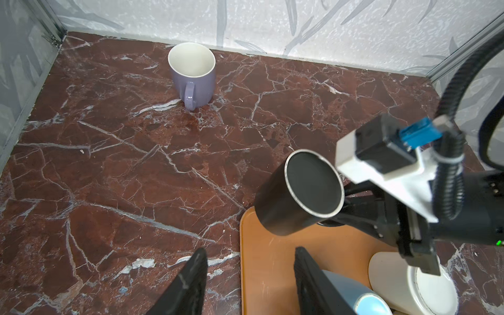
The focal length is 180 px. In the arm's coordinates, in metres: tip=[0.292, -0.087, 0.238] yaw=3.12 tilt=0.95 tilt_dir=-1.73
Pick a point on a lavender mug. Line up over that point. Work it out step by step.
Lavender mug: at (191, 59)
Where the gripper would land: (222, 254)
Gap right in the picture ≈ -0.092 m
Gap up in the picture ≈ 0.342 m
Picture right, in the arm's axes = (cos(yaw), sin(yaw)) = (cos(3.12), sin(3.12)) = (-1.000, 0.022)
Picture up, in the arm's axes = (-sin(yaw), cos(yaw)) = (-0.022, -1.000)
Move = gap right · picture right + gap up · picture up = -0.092 · (-1.000, 0.022) + 0.342 · (-0.022, -1.000) = (0.084, -0.344) m
Target = tip + move = (0.292, -0.087) + (0.084, -0.344) = (0.376, -0.431) m
Length of the move = √(0.084² + (-0.344)²) = 0.354 m
Lined up already (within 0.02 m)? 0.354 ≥ 0.02, so no
